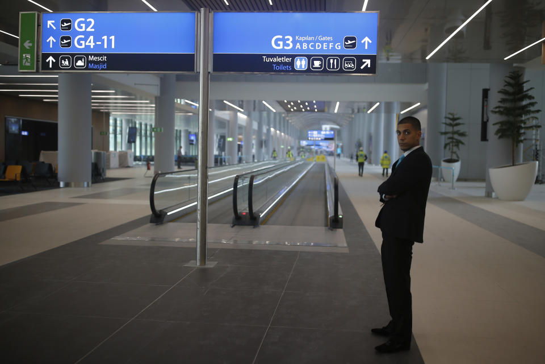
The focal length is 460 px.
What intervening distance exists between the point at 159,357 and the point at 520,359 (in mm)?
2600

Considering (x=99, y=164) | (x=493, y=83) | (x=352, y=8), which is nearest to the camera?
(x=352, y=8)

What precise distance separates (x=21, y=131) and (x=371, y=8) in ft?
78.5

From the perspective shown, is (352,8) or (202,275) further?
(352,8)

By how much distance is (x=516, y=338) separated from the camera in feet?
12.2

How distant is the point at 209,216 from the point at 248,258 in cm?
447

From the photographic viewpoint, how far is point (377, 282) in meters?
5.26

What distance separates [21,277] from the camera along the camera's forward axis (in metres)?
5.21

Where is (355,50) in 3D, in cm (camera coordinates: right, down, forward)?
(118, -185, 650)

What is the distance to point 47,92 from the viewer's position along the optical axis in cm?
2427

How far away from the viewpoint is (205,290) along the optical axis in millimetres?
4902

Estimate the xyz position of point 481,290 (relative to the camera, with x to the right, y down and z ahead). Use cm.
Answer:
(230, 119, 505)

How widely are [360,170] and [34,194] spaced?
69.3ft

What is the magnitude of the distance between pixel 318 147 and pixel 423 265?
73193 millimetres

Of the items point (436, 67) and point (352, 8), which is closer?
point (352, 8)

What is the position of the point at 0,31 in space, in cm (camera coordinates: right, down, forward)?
(-770, -425, 1298)

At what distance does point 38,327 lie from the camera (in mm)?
3754

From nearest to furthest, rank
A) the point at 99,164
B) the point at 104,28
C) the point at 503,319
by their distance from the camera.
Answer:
the point at 503,319
the point at 104,28
the point at 99,164

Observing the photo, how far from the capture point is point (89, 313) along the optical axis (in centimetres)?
411

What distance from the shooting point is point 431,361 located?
330 centimetres

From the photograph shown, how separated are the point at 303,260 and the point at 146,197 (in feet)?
29.2

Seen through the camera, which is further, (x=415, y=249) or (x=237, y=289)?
(x=415, y=249)

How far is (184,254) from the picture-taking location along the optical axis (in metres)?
6.57
